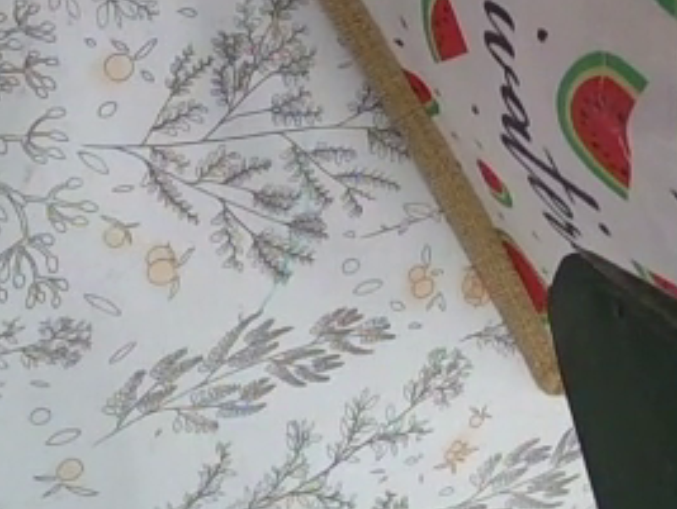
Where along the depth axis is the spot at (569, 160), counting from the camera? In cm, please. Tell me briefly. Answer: Looking through the camera, the spot at (569, 160) is about 25.8 centimetres away.
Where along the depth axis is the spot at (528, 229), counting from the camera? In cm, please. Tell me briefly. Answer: Looking through the camera, the spot at (528, 229) is about 32.6 centimetres away.
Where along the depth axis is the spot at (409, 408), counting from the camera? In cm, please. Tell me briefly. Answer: Looking through the camera, the spot at (409, 408) is about 38.6 centimetres away.
